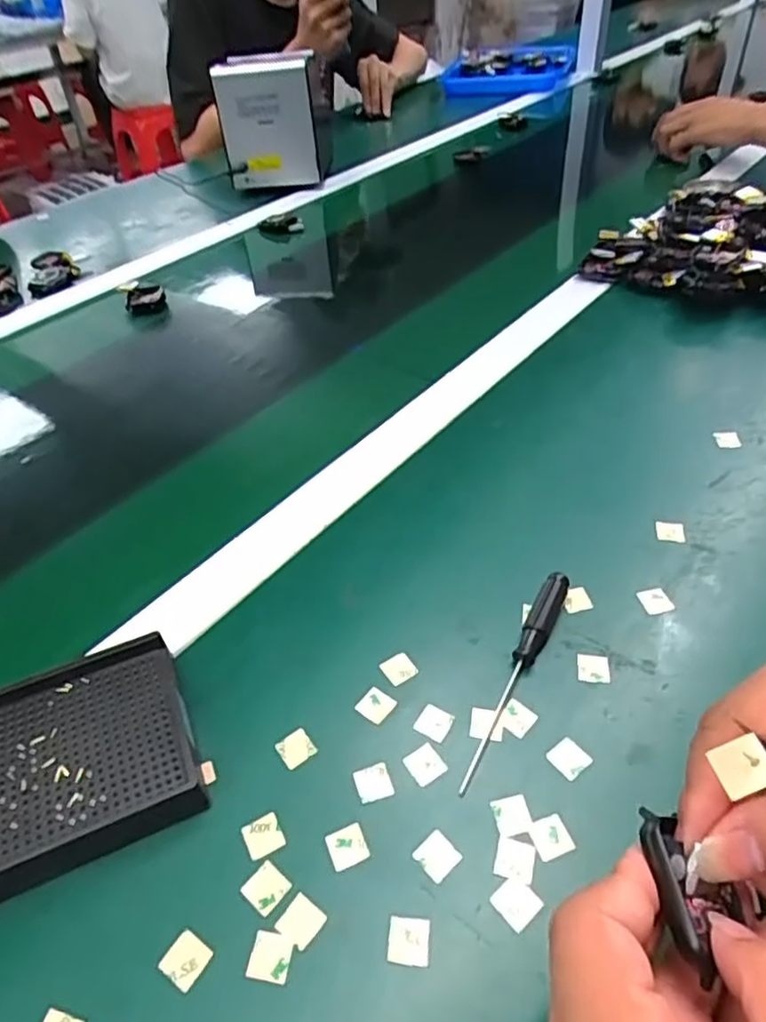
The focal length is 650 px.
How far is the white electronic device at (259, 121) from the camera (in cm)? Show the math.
Edges: (260, 54), (271, 189)
True size across the line of sight ≈ 18.5 cm
Apparent size = √((271 - 260)² + (189 - 54)²) = 135 px
Distance = focal length × true size / apparent size = 650 × 18.5 / 135 = 89.1 cm
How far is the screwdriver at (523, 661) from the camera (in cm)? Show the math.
Edges: (566, 575), (458, 792)
True size across the line of sight ≈ 12.2 cm
Apparent size = √((566 - 458)² + (792 - 575)²) = 242 px
Distance = focal length × true size / apparent size = 650 × 12.2 / 242 = 32.8 cm
